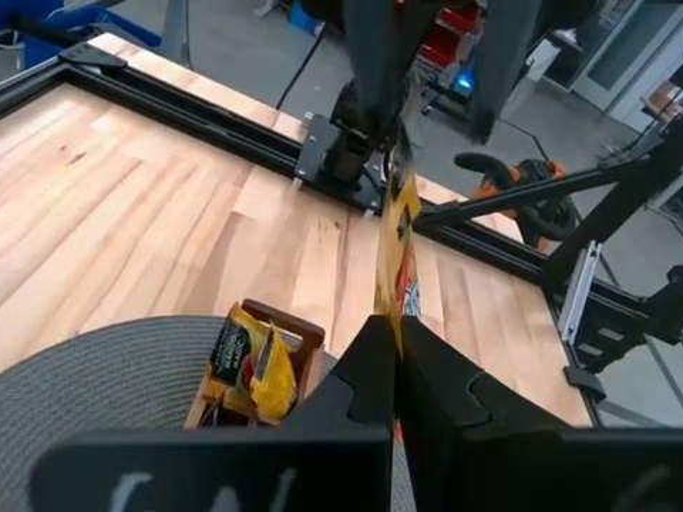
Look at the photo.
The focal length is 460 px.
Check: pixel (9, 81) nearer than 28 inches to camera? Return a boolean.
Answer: True
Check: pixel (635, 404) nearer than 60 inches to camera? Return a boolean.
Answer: False
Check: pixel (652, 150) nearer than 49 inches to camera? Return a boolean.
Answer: True
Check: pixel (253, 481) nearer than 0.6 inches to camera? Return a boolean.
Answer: False
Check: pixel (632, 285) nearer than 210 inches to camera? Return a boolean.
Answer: True
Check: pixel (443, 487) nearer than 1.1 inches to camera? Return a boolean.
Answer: False
